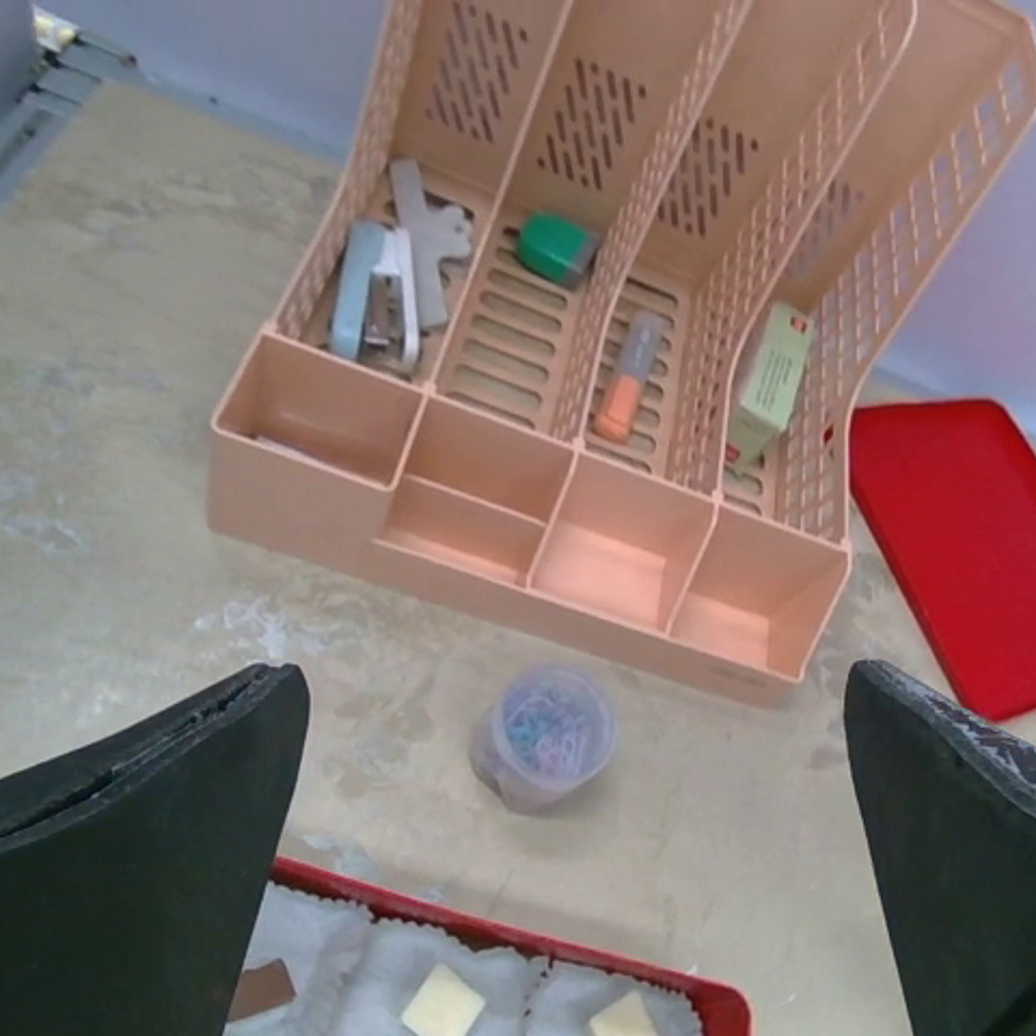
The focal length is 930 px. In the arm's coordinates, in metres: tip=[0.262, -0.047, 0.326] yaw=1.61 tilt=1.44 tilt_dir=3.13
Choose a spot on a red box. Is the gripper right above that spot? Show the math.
Red box: at (711, 993)
Where the gripper would land: (332, 971)
Error right in the picture ≈ 0.159 m
Error up in the picture ≈ -0.002 m
Picture right, in the arm's axes = (cos(yaw), sin(yaw)) = (cos(1.61), sin(1.61)) = (-0.039, 0.999)
Picture up, in the arm's axes = (-sin(yaw), cos(yaw)) = (-0.999, -0.039)
Move = error right · picture right + error up · picture up = 0.159 · (-0.039, 0.999) + (-0.002) · (-0.999, -0.039) = (-0.004, 0.159) m
Goal = tip + move = (0.262, -0.047) + (-0.004, 0.159) = (0.258, 0.112) m
Distance to move = √((-0.004)² + 0.159²) = 0.159 m
Lined up (within 0.02 m)? 0.159 ≥ 0.02, so no
